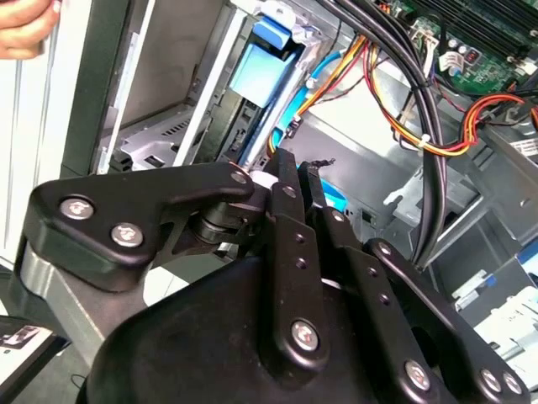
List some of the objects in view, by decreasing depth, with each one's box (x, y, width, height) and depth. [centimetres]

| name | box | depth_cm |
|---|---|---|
| green circuit board | [392, 0, 146, 93] | 26.4 |
| blue cable | [272, 50, 73, 97] | 25.6 |
| open metal computer case | [61, 0, 477, 389] | 25.5 |
| red and yellow wire | [363, 47, 175, 110] | 25.0 |
| black cable bundle | [317, 0, 129, 266] | 21.3 |
| light blue plastic latch | [229, 44, 68, 64] | 17.2 |
| light blue plastic latch | [252, 17, 39, 33] | 15.7 |

